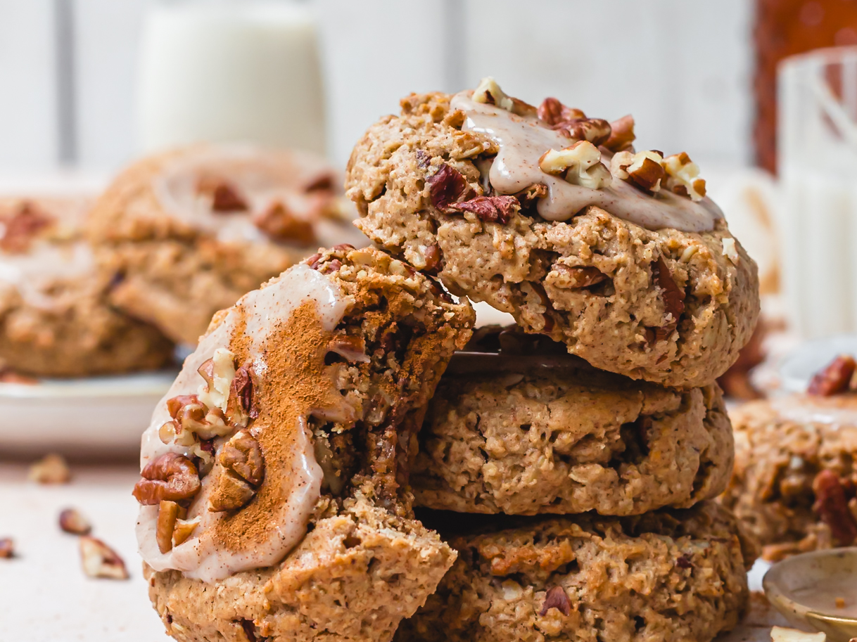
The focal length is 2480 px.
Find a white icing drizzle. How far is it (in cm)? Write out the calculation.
Location: (298, 465)
Opposite edges: (203, 580), (298, 263)
Size in the image = sqrt((298 - 203)**2 + (580 - 263)**2) = 331 px
Real size ~ 5.6 cm
Distance from the camera = focal length * real size / size in the image = 2480 * 5.6 / 331 = 42.0 cm
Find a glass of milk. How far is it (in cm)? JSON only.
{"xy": [229, 28], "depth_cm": 78.2}
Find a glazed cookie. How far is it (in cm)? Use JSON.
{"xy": [298, 472], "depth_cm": 41.8}
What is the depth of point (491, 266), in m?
0.424
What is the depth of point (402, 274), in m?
0.428
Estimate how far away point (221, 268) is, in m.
0.594
